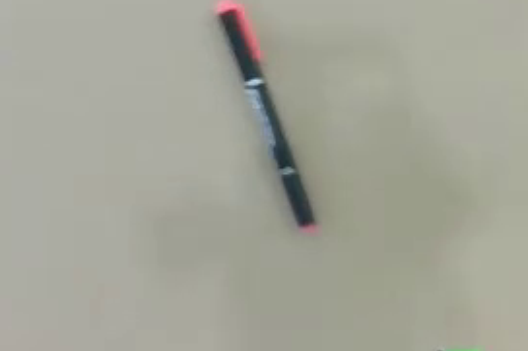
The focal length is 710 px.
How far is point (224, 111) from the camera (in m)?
0.400
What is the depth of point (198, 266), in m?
0.412
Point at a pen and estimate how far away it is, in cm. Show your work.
Pixel: (231, 14)
Opposite edges: (228, 0), (310, 231)
Apparent size = sqrt((310 - 228)**2 + (231 - 0)**2) = 245 px
Physical size ~ 13.7 cm
Depth = focal length * physical size / apparent size = 710 * 13.7 / 245 = 39.7 cm
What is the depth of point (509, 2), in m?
0.368
